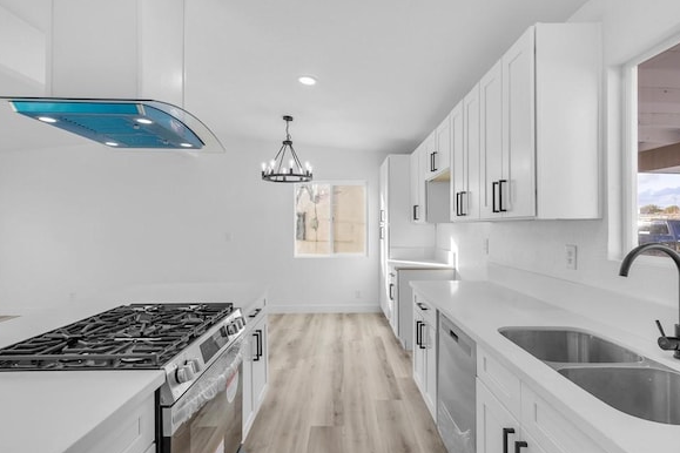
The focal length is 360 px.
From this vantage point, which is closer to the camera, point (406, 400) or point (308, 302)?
point (406, 400)

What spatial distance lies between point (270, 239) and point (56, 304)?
3.58m

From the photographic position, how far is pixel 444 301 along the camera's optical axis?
2.11 m

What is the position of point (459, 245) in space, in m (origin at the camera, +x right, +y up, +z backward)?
(1.24, -0.20, -3.76)

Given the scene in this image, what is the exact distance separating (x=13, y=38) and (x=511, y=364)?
12.3 feet

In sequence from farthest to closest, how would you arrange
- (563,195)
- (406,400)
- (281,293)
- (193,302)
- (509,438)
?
(281,293), (406,400), (193,302), (563,195), (509,438)

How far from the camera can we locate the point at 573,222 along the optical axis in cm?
187

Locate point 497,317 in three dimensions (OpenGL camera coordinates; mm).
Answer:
(759, -440, -1747)

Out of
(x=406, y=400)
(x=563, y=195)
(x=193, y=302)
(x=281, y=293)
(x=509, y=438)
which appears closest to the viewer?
(x=509, y=438)

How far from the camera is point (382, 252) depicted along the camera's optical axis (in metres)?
5.20

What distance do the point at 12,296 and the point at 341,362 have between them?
569cm

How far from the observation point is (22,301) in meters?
5.79

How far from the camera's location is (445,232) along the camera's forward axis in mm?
4271

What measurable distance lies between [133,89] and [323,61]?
1.73 m

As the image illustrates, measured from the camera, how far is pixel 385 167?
4832mm

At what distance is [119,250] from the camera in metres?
5.71

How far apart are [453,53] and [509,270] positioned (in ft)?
5.08

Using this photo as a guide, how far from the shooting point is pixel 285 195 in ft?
18.6

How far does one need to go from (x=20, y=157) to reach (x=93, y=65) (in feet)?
19.6

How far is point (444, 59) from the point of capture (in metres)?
2.59

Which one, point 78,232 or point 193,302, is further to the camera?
point 78,232

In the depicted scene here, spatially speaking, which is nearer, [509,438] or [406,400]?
[509,438]

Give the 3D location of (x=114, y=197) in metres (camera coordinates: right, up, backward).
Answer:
(-3.54, 0.45, -5.69)
